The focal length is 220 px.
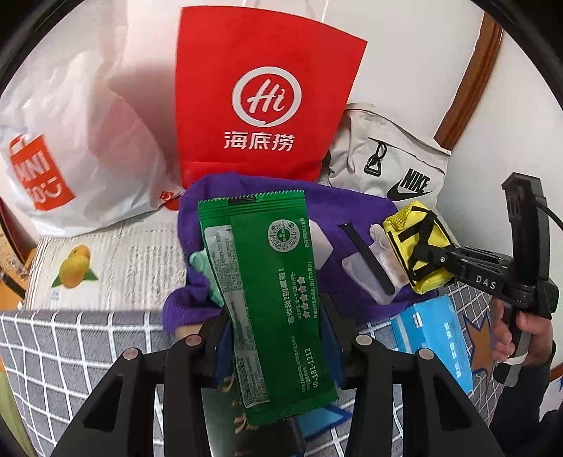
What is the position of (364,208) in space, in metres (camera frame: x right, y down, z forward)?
(0.152, -0.062, 0.357)

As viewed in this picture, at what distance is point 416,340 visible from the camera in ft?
0.663

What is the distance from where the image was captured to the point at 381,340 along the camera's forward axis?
236 mm

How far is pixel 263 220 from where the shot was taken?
10.2 centimetres

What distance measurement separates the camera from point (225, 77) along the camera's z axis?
0.187 metres

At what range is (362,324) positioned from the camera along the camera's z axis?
24.4cm

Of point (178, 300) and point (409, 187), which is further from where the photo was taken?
point (409, 187)

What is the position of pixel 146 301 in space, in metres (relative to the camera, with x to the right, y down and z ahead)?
(-0.146, 0.063, 0.203)

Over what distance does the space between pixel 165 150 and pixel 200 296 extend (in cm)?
24.6

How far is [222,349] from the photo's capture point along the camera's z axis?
7.7 centimetres

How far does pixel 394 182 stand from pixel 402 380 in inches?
14.57

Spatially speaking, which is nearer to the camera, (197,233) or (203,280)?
(203,280)

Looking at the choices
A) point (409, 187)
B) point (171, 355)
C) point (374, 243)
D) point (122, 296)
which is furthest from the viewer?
point (409, 187)

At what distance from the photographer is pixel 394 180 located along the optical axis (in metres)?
0.344

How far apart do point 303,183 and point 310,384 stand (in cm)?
28.5

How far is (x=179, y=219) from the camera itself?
0.229 meters

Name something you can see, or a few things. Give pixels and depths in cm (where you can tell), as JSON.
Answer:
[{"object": "green snack packet", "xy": [267, 302], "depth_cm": 9.8}, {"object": "white Miniso bag", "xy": [70, 140]}, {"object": "checked cover", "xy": [70, 355]}, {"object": "yellow pouch", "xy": [406, 245], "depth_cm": 22.6}, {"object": "blue box", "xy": [432, 341], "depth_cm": 18.6}, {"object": "black strap", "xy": [367, 258], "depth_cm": 30.4}]

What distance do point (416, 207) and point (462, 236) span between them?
1.736 feet
